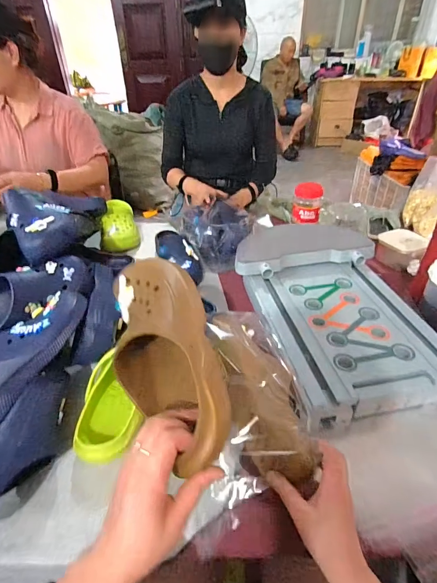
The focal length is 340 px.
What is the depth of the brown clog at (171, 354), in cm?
39.3
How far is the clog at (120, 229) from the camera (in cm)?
106.1
